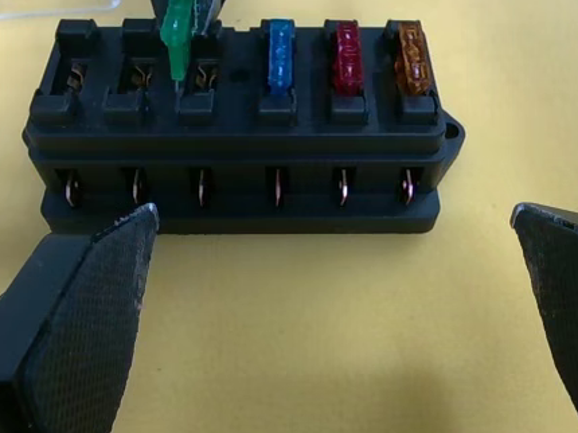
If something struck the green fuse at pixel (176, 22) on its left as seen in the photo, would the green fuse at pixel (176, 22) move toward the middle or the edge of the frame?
the middle
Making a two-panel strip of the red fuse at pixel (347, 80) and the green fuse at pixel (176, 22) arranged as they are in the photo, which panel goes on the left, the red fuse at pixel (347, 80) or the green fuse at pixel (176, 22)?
the green fuse
